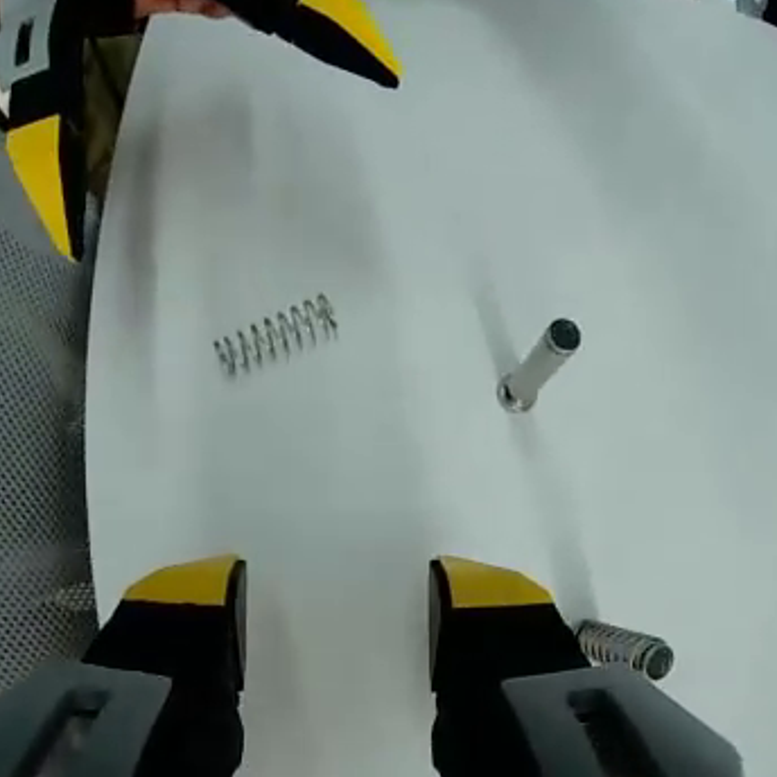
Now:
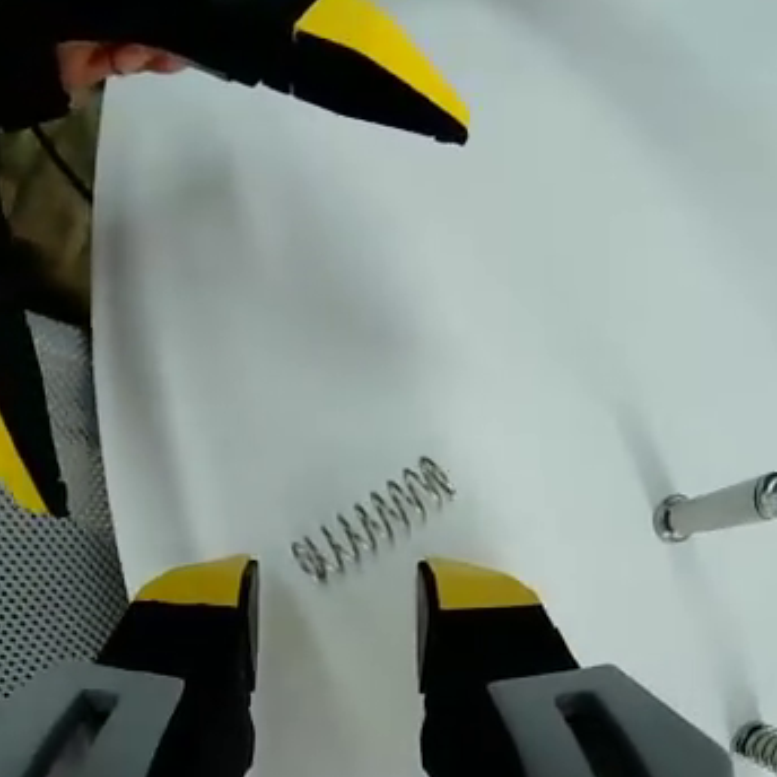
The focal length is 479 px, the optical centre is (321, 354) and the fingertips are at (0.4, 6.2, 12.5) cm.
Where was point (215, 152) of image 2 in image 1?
[233, 79]
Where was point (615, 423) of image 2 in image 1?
[474, 295]
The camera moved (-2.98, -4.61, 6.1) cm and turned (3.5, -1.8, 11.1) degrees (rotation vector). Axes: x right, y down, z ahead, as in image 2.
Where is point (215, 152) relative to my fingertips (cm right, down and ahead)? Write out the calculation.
Same point in image 1: (233, 79)
Lens distortion: too large to triangulate
Depth by eye ≈ 23.9 cm
Right of the camera ≈ -5.7 cm
Down from the camera ≈ -11.0 cm
From the fingertips = (right, down, depth) - fingertips = (-5.7, -11.0, 23.9) - (0.4, 6.2, 12.5) = (-6.1, -17.2, 11.4) cm
Between the fingers? no
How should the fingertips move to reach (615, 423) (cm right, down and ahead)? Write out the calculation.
Same point in image 1: (474, 295)
Lens distortion: too large to triangulate
Depth by eye ≈ 14.1 cm
Right of the camera ≈ 10.1 cm
Down from the camera ≈ 2.4 cm
From the fingertips = (right, down, depth) - fingertips = (10.1, 2.4, 14.1) - (0.4, 6.2, 12.5) = (9.7, -3.8, 1.6) cm
Between the fingers? no
